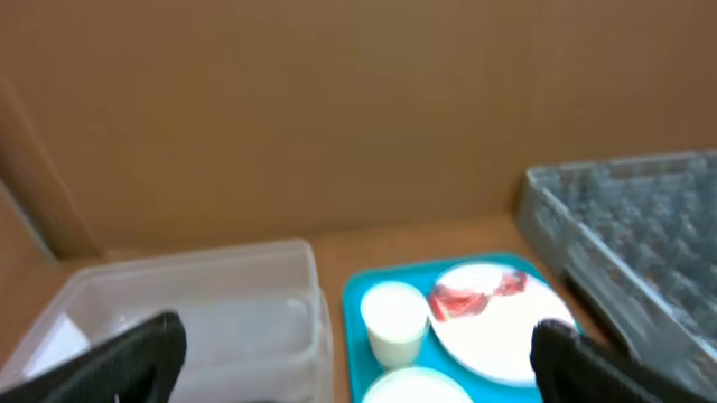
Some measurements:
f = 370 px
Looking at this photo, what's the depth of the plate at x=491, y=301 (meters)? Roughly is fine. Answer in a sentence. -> The plate at x=491, y=301 sits 0.48 m from the camera.
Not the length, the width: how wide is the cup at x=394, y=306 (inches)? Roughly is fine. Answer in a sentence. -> The real-world width of the cup at x=394, y=306 is close to 3 in.
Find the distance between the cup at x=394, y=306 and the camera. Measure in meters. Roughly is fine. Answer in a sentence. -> Measured from the camera, the cup at x=394, y=306 is 0.42 m away.
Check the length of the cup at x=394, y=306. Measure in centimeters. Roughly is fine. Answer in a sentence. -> The maximum extent of the cup at x=394, y=306 is roughly 10 cm.
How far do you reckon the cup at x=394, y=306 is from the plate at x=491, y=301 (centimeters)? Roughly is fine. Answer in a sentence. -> Measured point to point, the cup at x=394, y=306 and the plate at x=491, y=301 are 14 cm apart.
